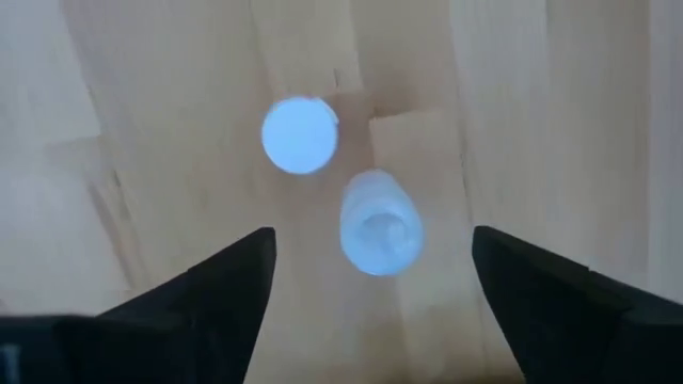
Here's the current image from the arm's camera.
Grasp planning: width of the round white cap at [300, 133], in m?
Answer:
0.026m
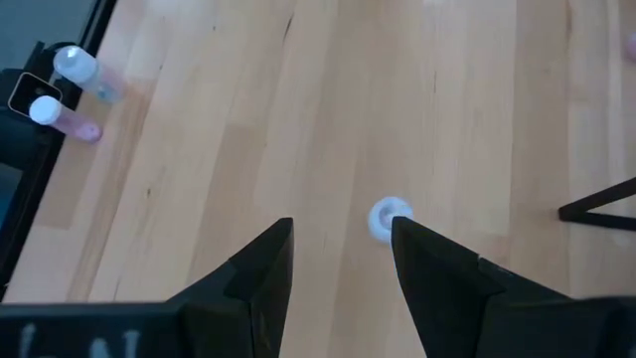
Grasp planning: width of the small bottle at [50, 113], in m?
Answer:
0.024m
